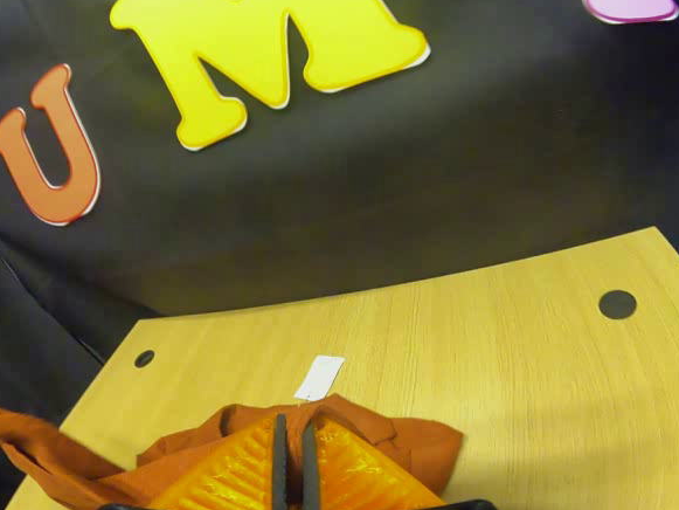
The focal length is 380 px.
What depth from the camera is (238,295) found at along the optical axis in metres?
0.691

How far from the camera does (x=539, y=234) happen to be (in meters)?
0.514

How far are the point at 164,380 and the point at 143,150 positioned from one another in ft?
1.548

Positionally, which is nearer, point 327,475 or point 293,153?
point 327,475

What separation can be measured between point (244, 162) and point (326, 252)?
0.201 metres

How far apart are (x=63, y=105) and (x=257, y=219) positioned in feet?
1.353

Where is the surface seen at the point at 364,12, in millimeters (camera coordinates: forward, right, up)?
(352, 39, 318)

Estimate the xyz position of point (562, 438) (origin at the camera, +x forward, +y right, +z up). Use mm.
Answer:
(291, 236, -209)

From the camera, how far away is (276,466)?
0.098 meters

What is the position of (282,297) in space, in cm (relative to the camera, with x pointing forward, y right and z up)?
(68.0, -10.4, -8.9)

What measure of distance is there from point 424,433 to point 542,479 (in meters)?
0.145

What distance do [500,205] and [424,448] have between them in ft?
1.196

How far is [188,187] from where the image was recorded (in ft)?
1.732

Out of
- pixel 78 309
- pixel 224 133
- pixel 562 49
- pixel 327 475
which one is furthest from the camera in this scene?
pixel 78 309

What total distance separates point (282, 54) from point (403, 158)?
0.697 feet

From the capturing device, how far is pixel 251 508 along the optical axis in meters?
0.075

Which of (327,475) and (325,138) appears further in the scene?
(325,138)

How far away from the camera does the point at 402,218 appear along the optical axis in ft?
1.722

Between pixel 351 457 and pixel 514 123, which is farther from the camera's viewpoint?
pixel 514 123

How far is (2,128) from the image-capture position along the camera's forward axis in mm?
455

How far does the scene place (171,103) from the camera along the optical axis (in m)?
0.450

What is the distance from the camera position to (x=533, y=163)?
44.0 centimetres

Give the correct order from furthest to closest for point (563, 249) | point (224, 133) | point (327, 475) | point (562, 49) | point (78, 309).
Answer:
point (78, 309), point (563, 249), point (224, 133), point (562, 49), point (327, 475)
